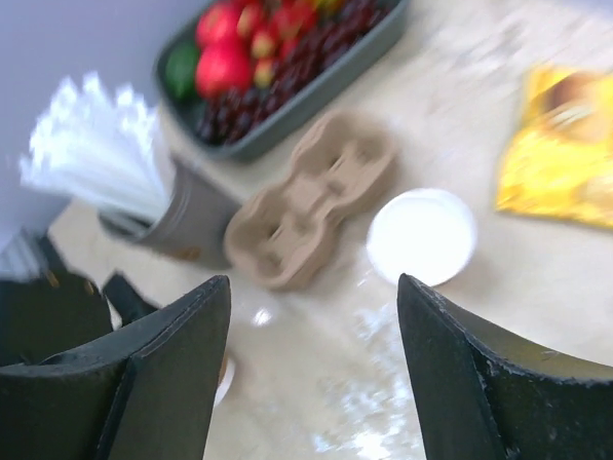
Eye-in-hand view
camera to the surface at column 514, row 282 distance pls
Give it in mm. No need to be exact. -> 395mm
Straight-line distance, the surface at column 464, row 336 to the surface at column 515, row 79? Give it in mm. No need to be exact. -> 469mm
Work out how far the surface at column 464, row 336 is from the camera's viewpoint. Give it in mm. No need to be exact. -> 87mm
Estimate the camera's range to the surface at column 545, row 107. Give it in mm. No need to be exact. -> 411mm
